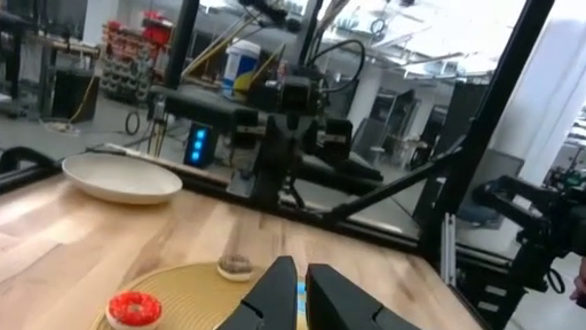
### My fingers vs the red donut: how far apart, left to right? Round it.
left 13 centimeters

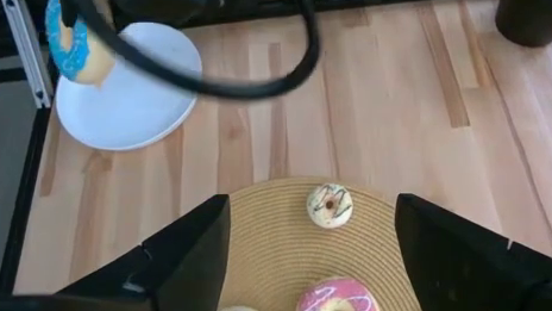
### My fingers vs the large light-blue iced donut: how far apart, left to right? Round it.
left 17 centimeters

